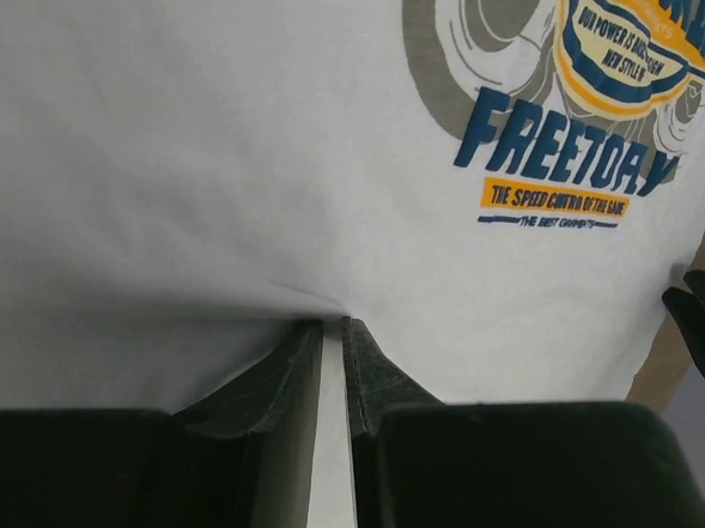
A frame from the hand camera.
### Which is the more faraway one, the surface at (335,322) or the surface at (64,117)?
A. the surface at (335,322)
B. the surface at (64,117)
A

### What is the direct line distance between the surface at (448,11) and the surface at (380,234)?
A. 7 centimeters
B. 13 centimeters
A

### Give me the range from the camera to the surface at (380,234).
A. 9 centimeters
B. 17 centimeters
B

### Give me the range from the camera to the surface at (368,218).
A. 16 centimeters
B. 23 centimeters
A

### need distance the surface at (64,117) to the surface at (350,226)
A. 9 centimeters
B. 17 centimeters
A

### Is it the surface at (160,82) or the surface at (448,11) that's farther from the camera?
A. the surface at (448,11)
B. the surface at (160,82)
A

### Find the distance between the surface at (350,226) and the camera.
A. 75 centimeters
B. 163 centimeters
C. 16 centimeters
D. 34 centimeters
C

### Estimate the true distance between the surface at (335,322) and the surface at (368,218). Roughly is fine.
4 centimeters

